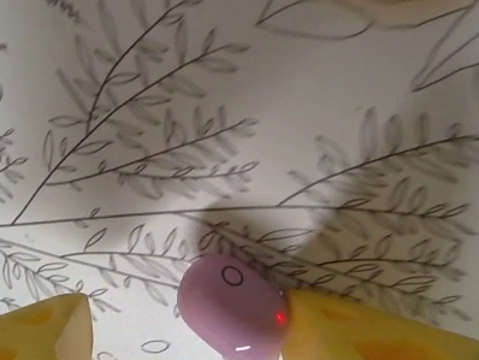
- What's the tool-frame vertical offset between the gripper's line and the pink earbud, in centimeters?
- 0.6 cm up in the tool frame.
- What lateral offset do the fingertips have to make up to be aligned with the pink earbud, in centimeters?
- 0.8 cm to the right, more or less.
